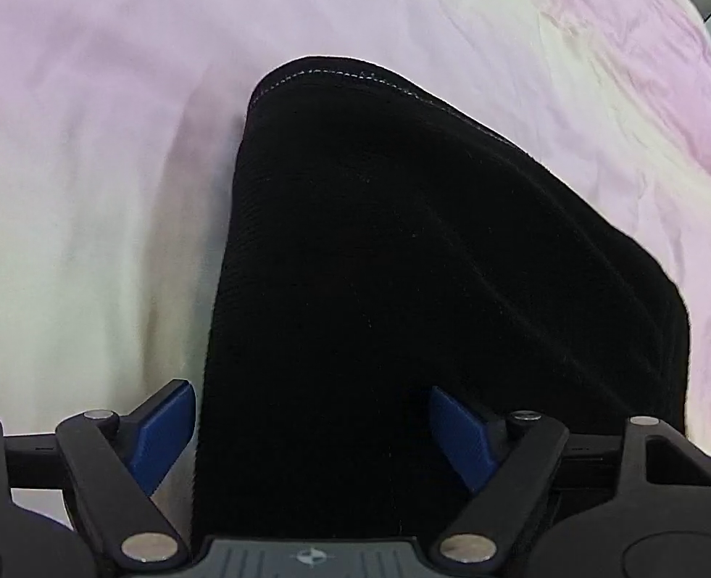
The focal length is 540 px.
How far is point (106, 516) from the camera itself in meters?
0.065

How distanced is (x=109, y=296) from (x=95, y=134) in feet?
0.210

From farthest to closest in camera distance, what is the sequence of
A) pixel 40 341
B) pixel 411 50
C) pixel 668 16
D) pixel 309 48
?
pixel 668 16
pixel 411 50
pixel 309 48
pixel 40 341

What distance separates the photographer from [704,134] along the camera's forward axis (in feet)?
2.693

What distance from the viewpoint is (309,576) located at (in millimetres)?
57

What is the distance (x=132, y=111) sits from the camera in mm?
192

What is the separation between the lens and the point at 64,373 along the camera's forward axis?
147 millimetres

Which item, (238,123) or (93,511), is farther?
(238,123)

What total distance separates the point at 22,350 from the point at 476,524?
0.139m

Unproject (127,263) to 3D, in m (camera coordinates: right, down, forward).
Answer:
(-0.078, -0.008, 0.173)

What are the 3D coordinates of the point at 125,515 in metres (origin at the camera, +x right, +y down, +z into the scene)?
(-0.032, 0.032, 0.066)

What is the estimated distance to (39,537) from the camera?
0.182 ft

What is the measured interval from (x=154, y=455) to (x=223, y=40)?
7.97 inches

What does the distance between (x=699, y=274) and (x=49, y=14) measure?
67.5 cm

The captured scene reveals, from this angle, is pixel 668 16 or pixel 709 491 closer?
pixel 709 491

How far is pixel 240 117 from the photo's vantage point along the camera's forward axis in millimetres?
226

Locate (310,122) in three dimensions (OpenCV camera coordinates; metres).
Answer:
(-0.015, -0.057, 0.178)

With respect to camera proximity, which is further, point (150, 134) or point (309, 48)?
point (309, 48)

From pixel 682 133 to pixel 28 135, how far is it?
3.101 feet

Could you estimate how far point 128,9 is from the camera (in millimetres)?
203

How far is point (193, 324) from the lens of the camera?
18.2cm

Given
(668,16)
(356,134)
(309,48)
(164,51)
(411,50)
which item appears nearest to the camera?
(356,134)

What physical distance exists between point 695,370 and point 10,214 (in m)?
0.597
